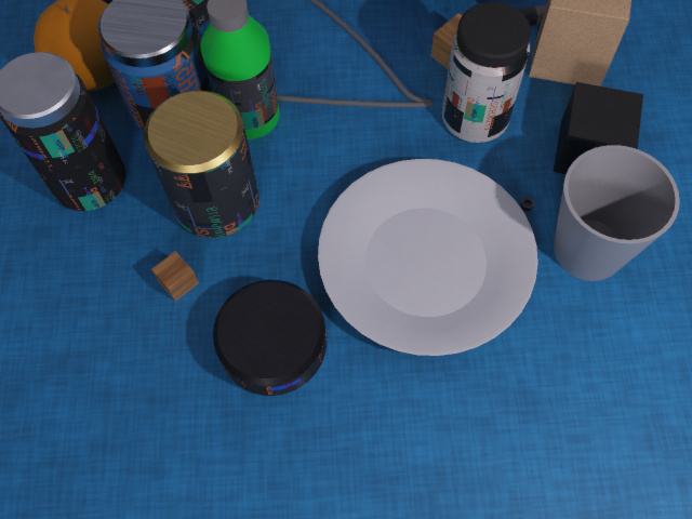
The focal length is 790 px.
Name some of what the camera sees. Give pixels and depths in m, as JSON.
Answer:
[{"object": "bottle", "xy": [241, 65], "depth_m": 0.624}, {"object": "can", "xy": [203, 162], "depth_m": 0.572}, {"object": "cup", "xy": [612, 208], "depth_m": 0.646}]

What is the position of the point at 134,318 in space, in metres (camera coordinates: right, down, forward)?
(-0.170, 0.047, 0.639)

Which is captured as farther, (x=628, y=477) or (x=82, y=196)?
(x=82, y=196)

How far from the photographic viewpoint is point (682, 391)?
1.987 ft

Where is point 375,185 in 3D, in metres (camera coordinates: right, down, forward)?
(0.025, -0.062, 0.670)

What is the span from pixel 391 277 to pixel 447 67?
22.3 centimetres

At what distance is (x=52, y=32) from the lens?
0.675m

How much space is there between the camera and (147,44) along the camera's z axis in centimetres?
62.2

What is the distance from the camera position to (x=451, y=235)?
0.662 meters

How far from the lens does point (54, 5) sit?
0.687 m

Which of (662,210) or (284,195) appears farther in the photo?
(284,195)

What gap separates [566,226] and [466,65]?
0.148 m

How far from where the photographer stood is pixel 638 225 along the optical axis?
0.627 meters

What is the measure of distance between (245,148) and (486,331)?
0.756 ft

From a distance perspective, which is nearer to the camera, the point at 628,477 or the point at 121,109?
the point at 628,477

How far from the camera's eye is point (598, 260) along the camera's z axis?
23.58 inches

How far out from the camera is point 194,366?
621 mm

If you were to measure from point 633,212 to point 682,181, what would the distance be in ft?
0.292
